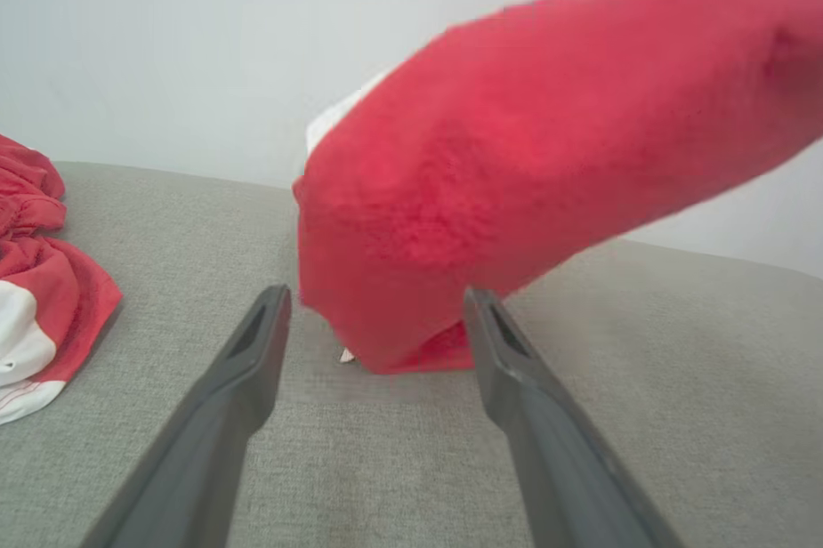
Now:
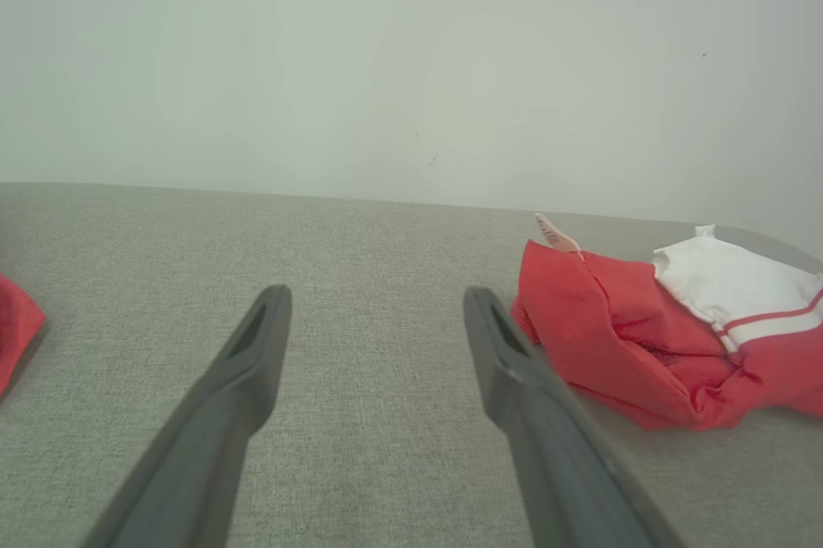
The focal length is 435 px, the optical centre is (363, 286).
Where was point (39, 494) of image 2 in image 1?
[114, 464]
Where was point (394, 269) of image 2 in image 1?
hidden
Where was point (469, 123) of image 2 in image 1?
hidden
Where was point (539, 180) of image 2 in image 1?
hidden
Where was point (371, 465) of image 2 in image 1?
[430, 472]
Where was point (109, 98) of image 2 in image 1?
[178, 89]
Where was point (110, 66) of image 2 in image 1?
[183, 58]
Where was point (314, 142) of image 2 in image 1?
hidden
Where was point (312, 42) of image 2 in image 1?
[379, 48]
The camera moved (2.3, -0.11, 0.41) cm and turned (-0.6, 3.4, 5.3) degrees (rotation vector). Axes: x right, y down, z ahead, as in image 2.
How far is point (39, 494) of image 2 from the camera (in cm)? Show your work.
Match in image 1: (114, 464)
Lens distortion: too large to triangulate
Estimated depth ≈ 16.9 cm
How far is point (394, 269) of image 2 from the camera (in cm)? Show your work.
Match in image 1: hidden, so can't triangulate
Estimated depth ≈ 32.8 cm
